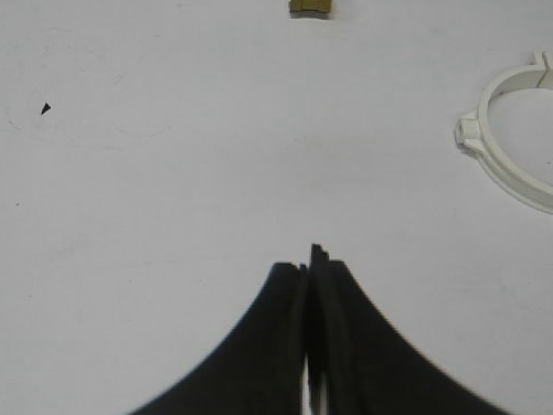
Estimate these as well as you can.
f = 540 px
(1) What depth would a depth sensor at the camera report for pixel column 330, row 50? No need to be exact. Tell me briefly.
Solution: About 426 mm.
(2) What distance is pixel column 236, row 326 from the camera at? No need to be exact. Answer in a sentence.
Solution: Pixel column 236, row 326 sits about 95 mm away.
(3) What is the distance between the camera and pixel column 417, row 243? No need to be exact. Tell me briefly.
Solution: Approximately 343 mm.
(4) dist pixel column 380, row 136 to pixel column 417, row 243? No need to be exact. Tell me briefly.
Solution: Estimated: 86 mm.
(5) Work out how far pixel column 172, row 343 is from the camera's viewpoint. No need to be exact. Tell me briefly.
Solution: About 308 mm from the camera.
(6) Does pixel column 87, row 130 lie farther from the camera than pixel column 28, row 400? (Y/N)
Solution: Y.
